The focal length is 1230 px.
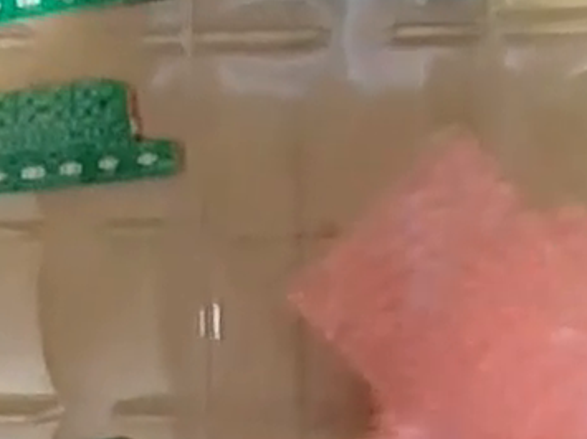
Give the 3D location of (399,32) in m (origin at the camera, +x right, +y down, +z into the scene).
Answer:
(0.055, -0.097, 0.636)

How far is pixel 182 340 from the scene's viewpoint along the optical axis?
664 mm

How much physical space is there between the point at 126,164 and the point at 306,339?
13.5 centimetres

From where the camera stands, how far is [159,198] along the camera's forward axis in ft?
2.167

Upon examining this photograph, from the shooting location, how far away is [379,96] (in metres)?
0.642

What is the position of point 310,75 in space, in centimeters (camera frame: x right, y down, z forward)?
(0.9, -7.5, 64.2)

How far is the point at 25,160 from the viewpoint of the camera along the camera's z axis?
67.7cm

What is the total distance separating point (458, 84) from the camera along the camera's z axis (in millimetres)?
641

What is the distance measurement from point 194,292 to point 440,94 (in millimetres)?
168

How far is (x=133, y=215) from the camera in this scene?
0.667m

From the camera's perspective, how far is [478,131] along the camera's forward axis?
25.27 inches

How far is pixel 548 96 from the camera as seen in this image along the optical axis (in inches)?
25.03

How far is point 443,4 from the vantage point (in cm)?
63.0

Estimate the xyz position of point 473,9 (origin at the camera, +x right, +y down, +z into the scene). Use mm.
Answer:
(93, -109, 630)
